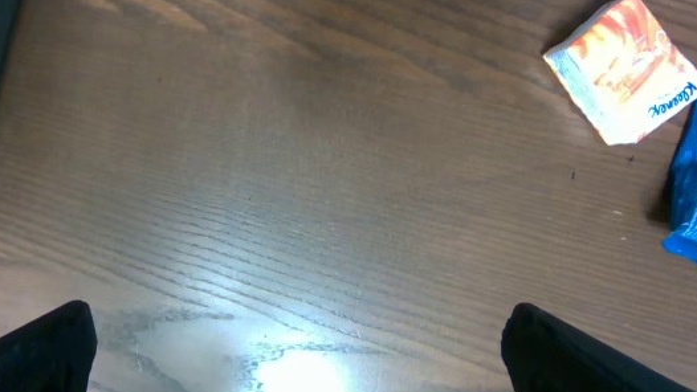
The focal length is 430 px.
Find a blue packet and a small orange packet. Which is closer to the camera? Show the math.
Blue packet: pixel (692, 241), depth ≈ 27.5 cm
Small orange packet: pixel (627, 74), depth ≈ 25.0 cm
Compare the depths: 25.0 < 27.5
Answer: small orange packet
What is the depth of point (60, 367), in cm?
8.3
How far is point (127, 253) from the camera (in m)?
0.30
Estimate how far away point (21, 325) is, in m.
0.30
